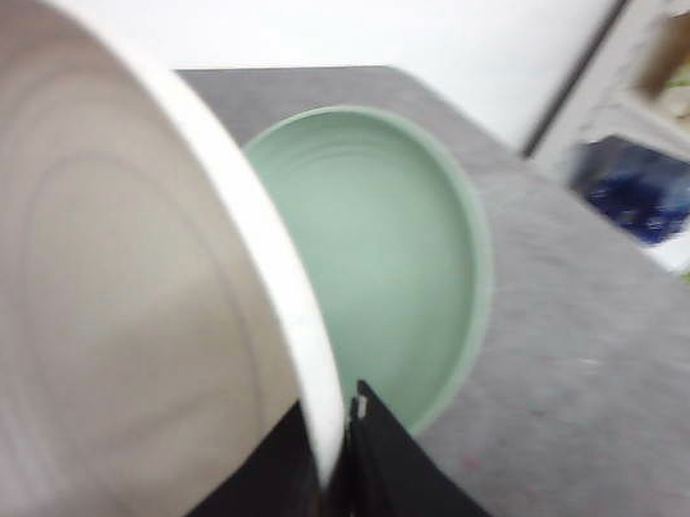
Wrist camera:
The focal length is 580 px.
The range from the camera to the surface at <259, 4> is 0.70m.
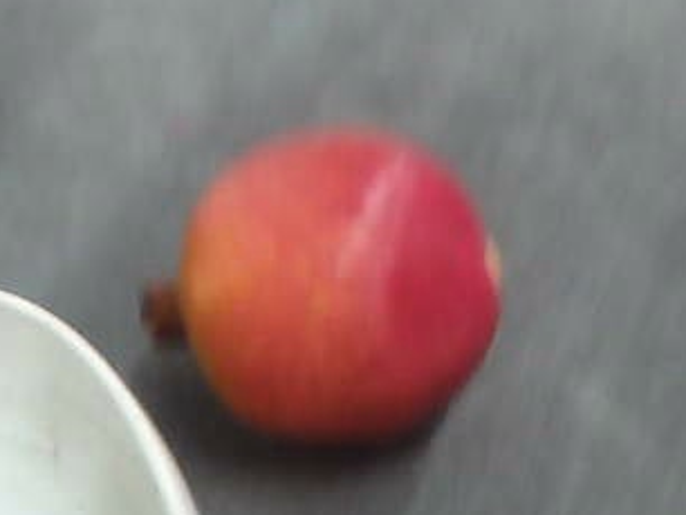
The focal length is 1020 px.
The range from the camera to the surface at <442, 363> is 0.23m.
